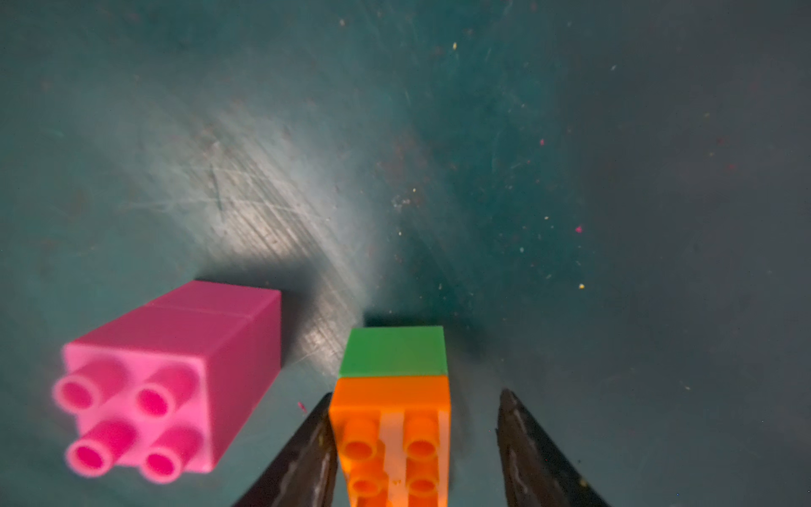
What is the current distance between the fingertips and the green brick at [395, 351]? Close to 1 in.
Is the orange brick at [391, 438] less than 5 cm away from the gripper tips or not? yes
